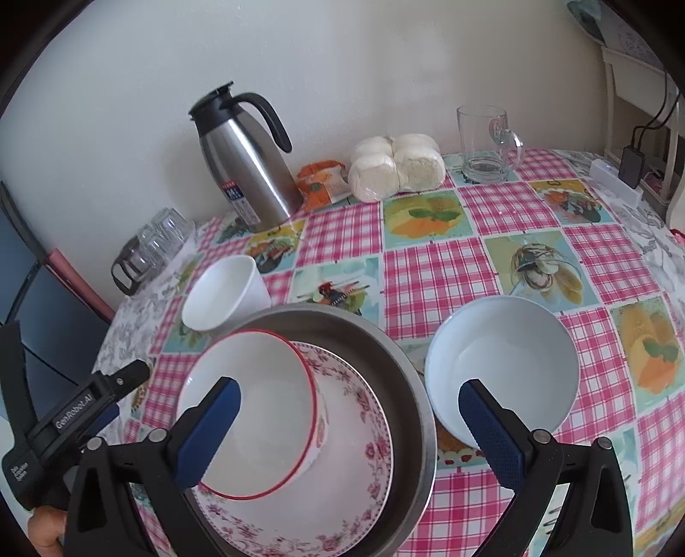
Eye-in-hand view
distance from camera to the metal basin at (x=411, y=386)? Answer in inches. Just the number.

6.2

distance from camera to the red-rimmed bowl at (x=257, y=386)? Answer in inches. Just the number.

8.1

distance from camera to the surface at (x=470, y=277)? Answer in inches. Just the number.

10.1

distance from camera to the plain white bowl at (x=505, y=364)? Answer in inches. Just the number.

6.8

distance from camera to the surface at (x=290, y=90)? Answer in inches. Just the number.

14.9

